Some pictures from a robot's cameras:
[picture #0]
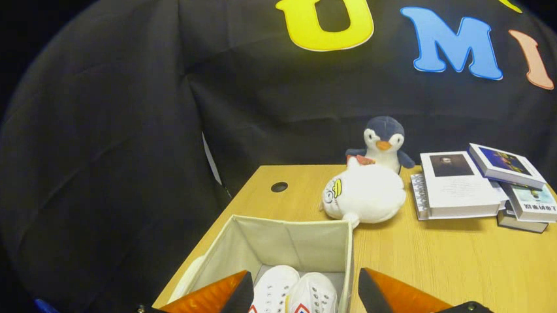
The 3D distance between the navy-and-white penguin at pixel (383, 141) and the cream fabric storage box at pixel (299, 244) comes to 35 cm.
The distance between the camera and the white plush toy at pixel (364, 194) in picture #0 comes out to 42 cm.
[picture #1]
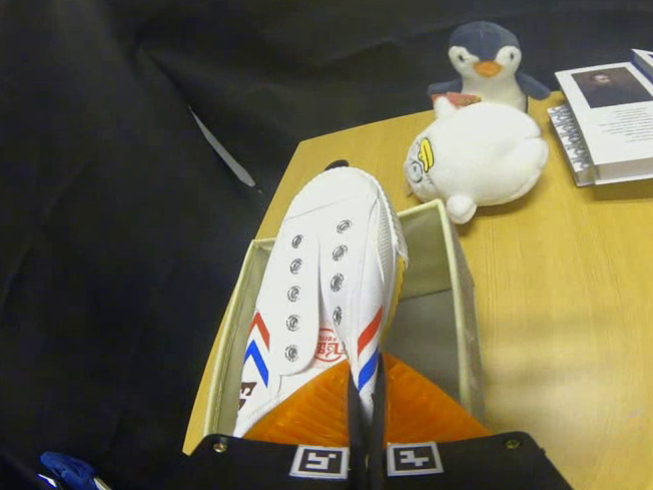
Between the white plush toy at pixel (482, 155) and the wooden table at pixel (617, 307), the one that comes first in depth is the wooden table.
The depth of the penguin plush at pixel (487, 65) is 34 cm.
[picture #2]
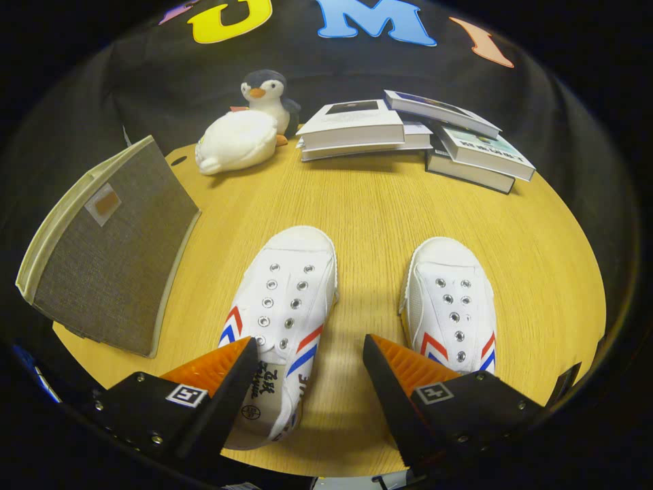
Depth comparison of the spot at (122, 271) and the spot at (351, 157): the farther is the spot at (351, 157).
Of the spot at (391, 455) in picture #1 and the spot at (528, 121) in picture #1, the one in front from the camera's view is the spot at (391, 455) in picture #1.
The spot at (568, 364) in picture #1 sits 25 cm from the camera.
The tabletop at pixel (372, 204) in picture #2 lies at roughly 30 cm from the camera.
